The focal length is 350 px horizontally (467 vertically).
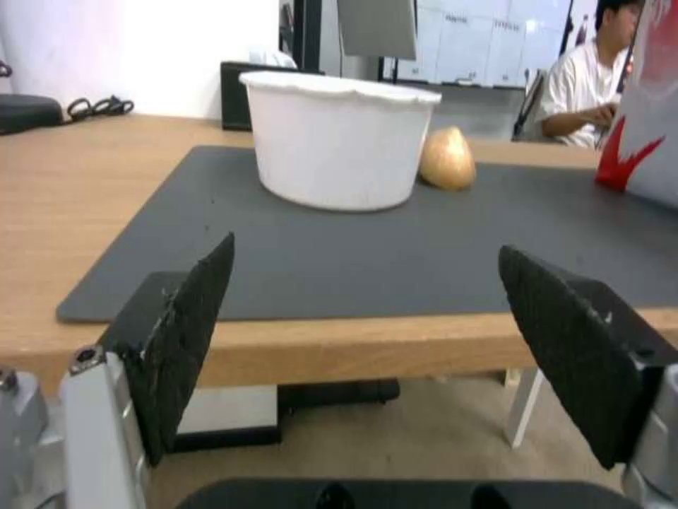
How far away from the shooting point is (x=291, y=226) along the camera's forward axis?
32.6 cm

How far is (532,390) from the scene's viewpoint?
3.595ft

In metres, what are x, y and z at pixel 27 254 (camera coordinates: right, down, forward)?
(-0.230, 0.000, 0.252)

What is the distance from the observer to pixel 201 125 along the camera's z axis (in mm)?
690

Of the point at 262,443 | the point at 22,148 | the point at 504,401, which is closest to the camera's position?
the point at 22,148

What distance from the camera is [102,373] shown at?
0.072 m

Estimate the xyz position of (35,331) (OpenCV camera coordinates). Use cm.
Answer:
(-17.1, 3.3, 19.3)

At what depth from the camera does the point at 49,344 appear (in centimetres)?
18.7

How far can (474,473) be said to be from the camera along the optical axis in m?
1.085

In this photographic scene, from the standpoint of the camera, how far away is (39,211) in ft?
1.017

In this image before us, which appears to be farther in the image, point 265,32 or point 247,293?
point 265,32

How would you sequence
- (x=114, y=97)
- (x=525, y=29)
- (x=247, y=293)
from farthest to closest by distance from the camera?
(x=525, y=29)
(x=114, y=97)
(x=247, y=293)

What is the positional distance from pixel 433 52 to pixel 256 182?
2.768 metres

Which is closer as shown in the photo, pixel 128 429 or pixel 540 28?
pixel 128 429

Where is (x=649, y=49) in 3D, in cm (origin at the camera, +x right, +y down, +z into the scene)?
(42.1, -20.7, 46.1)

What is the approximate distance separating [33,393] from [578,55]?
8.169ft

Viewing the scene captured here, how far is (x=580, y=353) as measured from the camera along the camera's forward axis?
0.087m

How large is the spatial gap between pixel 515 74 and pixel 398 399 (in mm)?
2660

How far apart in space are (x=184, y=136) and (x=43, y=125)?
8.51 inches

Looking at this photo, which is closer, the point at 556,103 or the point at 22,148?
the point at 22,148

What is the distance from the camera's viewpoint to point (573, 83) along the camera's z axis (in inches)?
75.48

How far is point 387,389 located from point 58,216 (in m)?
1.131

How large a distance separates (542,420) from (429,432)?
45.9cm
